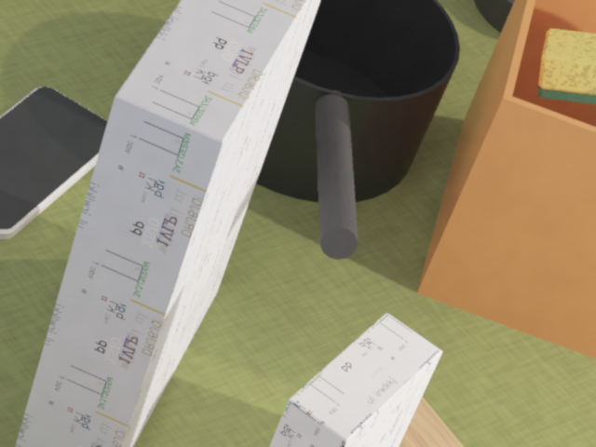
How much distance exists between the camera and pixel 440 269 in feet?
4.510

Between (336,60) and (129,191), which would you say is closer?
(129,191)

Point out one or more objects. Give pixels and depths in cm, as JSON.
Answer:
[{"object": "pot", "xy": [374, 128], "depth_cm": 139.1}]

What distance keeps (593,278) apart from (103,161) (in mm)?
427

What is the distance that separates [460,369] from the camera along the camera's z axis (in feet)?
4.428

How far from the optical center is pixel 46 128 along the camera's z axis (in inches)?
54.99

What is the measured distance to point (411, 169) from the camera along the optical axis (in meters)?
1.485

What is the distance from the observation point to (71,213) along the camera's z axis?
1.355 metres

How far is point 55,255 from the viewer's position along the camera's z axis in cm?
132.3

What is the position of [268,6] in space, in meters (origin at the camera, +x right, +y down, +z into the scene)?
(-0.015, -0.113, 1.102)

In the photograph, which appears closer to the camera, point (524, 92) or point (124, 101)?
point (124, 101)

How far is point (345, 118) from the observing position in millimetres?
1344

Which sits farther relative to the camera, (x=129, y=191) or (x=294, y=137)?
(x=294, y=137)

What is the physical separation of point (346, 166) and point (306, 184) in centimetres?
13.2

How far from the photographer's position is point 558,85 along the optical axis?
4.435 ft

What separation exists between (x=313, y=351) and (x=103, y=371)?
0.228m

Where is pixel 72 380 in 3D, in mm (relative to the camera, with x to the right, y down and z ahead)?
(-121, 84, 1137)

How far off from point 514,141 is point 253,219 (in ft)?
0.646
